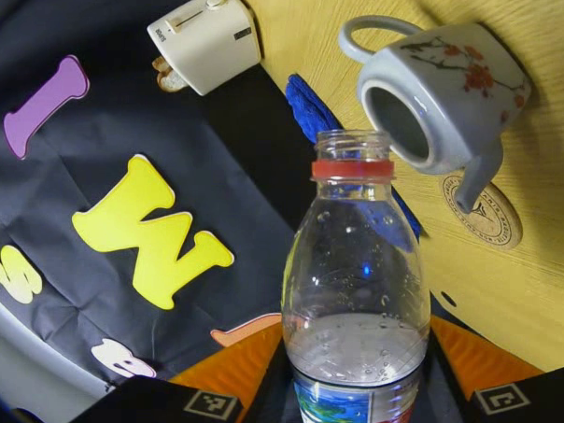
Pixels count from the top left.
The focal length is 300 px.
What's the camera depth reading for the point at (389, 392)? ~9 cm
How far back from the lens is the point at (178, 354)? ~76 cm
If you stretched a string from the point at (227, 199) straight to the point at (385, 313), how long would it be? ~56 cm
How far into the scene is the point at (117, 220), counting from the camera? ~64 cm
Let me know whether the point at (385, 313) is farther from the camera than 22 cm. No
